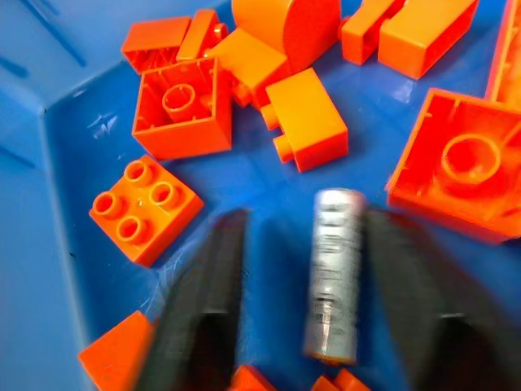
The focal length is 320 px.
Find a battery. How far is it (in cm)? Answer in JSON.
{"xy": [333, 273], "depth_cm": 9.1}
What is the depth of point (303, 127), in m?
0.108
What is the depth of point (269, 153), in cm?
12.4
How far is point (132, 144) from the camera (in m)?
0.141
